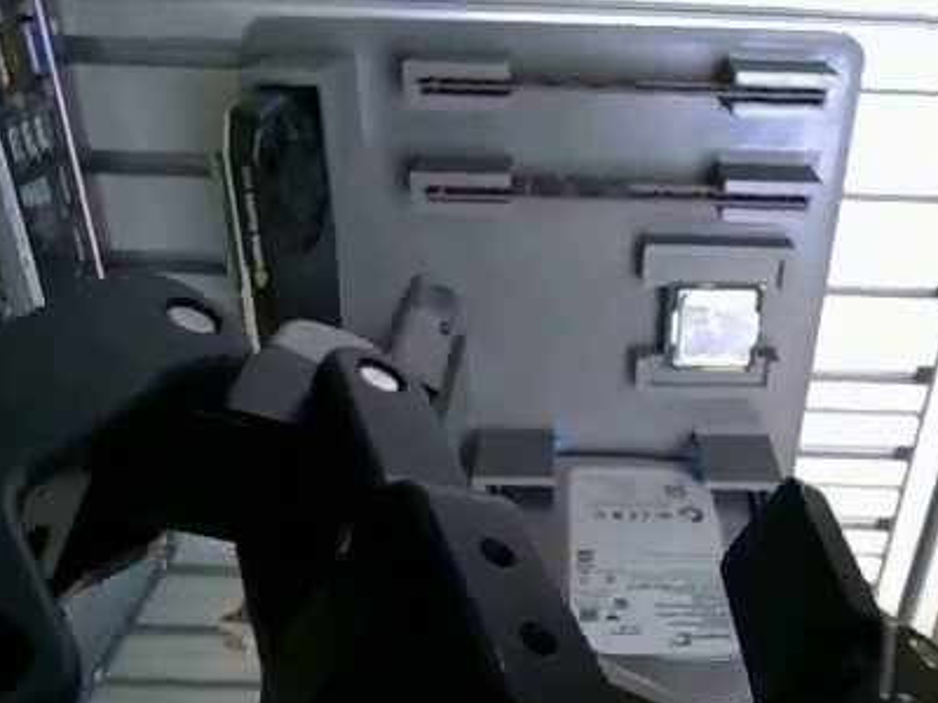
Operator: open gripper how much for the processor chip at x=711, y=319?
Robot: 3.5 cm
